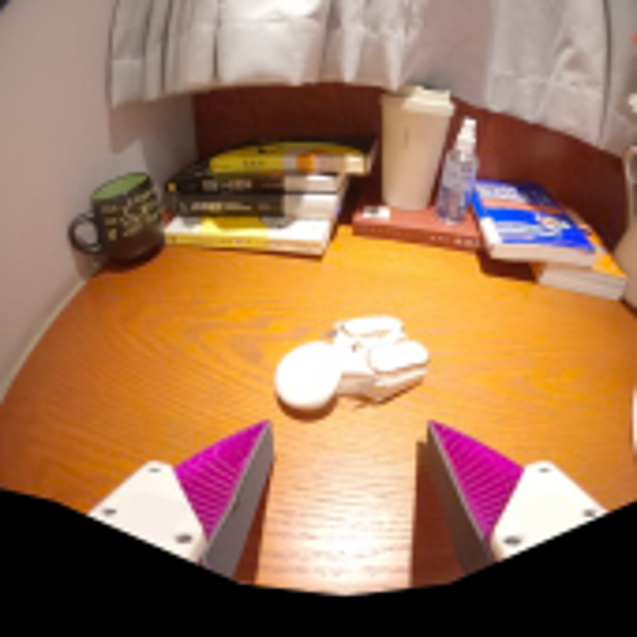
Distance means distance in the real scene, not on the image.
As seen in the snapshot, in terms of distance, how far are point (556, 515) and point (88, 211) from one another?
0.477m

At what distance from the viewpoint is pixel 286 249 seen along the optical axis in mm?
356

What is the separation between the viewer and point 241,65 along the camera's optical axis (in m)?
0.225

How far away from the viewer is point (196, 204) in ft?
1.263

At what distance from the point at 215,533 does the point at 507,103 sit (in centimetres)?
53.7

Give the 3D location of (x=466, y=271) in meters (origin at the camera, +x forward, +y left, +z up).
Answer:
(0.344, -0.167, 0.052)

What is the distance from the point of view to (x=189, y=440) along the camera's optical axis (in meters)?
0.204

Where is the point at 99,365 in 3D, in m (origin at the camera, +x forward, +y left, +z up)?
(0.249, 0.203, -0.046)

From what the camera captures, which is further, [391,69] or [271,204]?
[271,204]

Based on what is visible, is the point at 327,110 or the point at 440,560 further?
the point at 327,110

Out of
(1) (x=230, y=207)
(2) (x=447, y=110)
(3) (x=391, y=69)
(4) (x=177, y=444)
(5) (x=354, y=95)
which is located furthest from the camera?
(5) (x=354, y=95)

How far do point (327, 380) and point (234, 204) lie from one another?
26.6cm

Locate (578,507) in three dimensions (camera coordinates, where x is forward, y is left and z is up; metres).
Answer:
(0.059, -0.075, -0.059)

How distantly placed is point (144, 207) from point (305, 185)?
0.193 metres

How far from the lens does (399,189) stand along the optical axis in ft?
1.262

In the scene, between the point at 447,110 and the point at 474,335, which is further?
the point at 447,110

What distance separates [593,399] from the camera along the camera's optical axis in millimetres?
205

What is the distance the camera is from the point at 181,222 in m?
0.390

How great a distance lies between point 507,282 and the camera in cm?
32.8

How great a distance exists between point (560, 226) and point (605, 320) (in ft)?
0.437

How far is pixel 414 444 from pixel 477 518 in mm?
130

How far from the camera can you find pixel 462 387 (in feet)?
0.760

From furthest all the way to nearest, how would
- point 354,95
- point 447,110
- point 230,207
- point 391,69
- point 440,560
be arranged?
1. point 354,95
2. point 230,207
3. point 447,110
4. point 391,69
5. point 440,560
